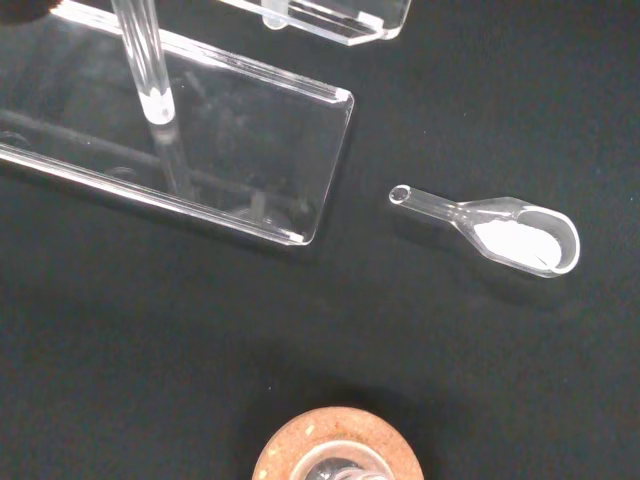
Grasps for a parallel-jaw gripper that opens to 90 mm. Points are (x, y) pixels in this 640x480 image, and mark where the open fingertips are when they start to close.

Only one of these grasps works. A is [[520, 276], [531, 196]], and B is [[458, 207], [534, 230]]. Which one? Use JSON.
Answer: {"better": "A", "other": "finger_hits_object"}

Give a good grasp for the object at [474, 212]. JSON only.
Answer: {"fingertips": [[500, 261], [528, 190]]}

